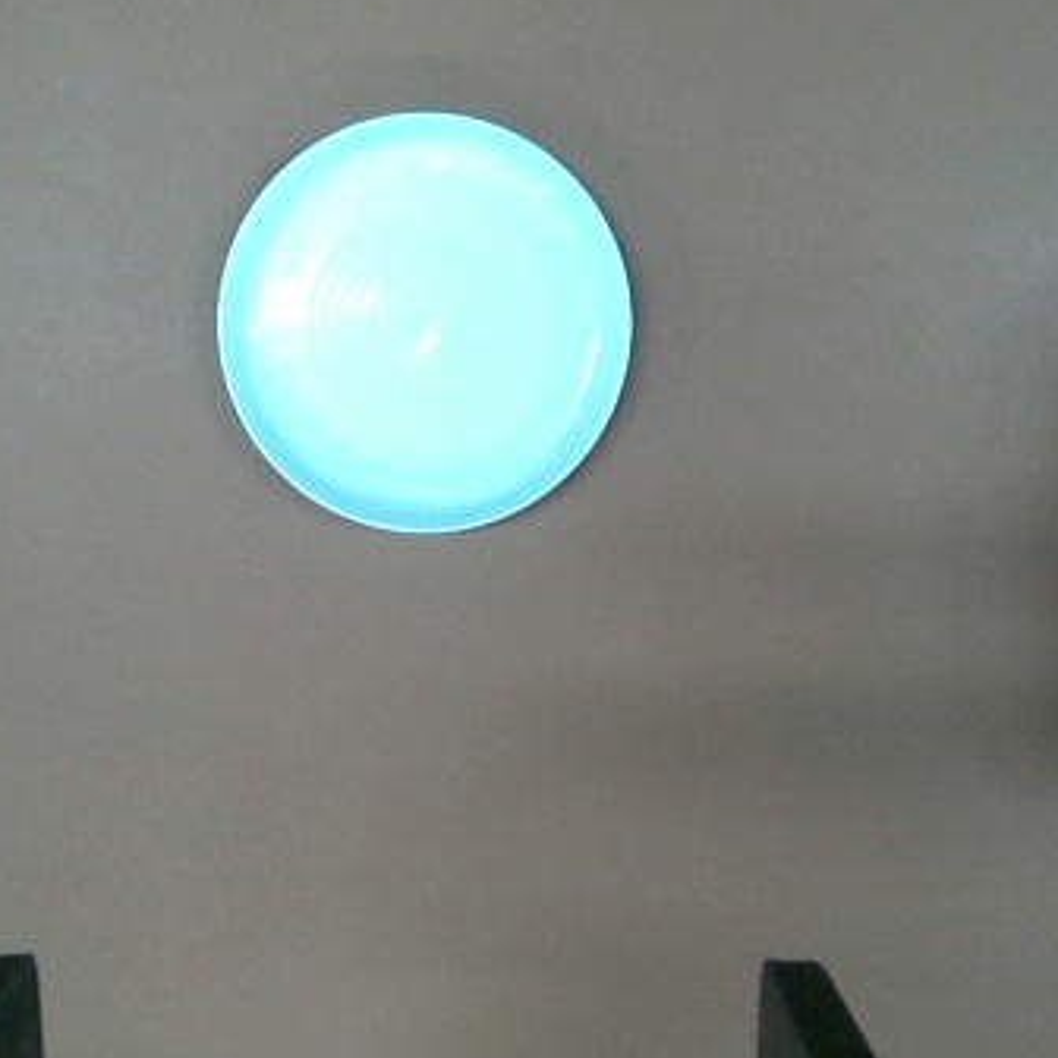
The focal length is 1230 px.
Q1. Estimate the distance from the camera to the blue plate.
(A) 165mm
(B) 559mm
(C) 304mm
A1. B

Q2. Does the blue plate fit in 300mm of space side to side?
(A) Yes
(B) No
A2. A

